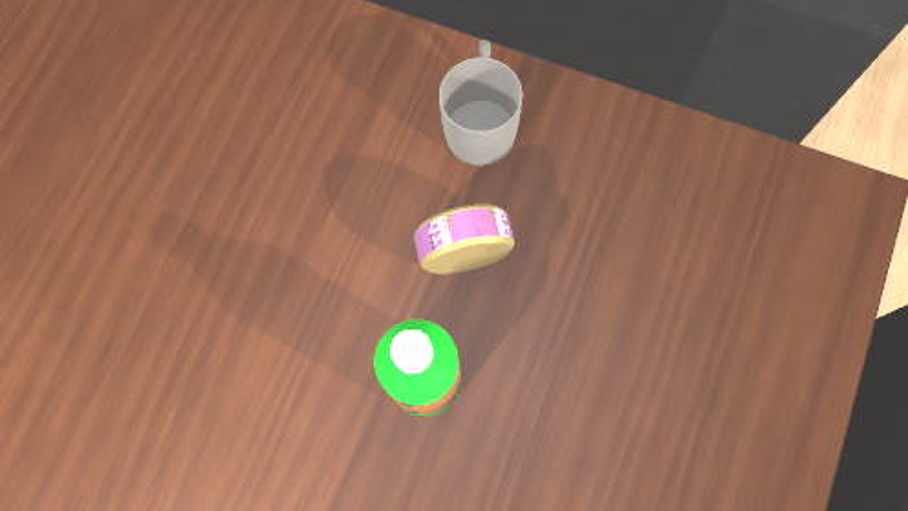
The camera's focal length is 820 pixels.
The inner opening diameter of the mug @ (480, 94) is 7.1 cm.
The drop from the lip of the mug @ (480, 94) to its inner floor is 7.5 cm.
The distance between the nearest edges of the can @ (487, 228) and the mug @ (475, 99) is 6.1 cm.
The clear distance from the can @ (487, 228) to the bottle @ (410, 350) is 5.8 cm.
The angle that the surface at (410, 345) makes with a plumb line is 90°.
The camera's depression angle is 74°.
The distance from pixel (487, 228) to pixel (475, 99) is 17.2 cm.
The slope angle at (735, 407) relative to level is 0°.
